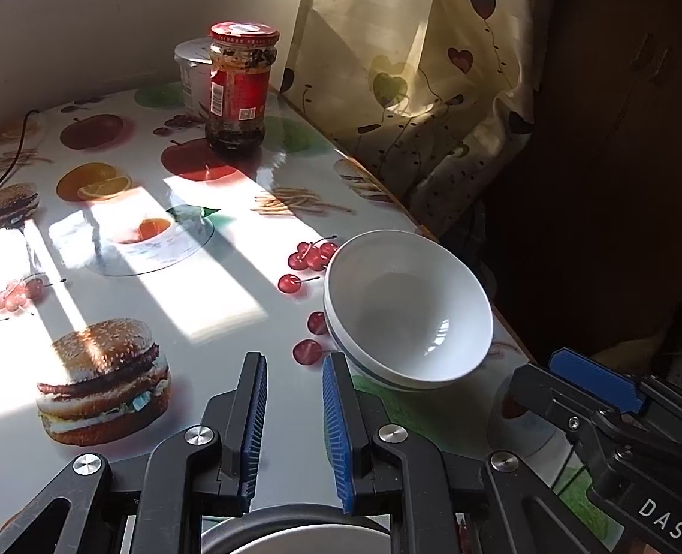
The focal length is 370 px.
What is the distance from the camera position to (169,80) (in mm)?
460

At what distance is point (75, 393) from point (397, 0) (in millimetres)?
534

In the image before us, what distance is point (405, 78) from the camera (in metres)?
0.44

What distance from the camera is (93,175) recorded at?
0.969 feet

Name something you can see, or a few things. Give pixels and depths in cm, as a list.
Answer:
- red-lidded jar [237,91]: 30.8 cm
- white tub [192,67]: 33.1 cm

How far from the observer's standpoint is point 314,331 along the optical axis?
0.847 feet

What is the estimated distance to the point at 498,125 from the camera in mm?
514

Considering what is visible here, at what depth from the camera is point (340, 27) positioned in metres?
0.43

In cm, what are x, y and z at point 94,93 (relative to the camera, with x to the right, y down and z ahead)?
(-34.8, -26.9, 39.5)

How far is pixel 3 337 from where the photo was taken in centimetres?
17.5

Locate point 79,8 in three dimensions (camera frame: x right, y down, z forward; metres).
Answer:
(-0.327, -0.359, 0.291)

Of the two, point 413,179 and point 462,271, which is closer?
point 462,271

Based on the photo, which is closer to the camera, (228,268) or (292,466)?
(292,466)

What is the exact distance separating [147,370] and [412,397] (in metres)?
0.18

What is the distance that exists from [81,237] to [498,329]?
0.37 meters

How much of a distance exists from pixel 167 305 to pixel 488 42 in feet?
1.84

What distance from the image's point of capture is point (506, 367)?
28.1cm

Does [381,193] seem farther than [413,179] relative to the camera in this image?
No
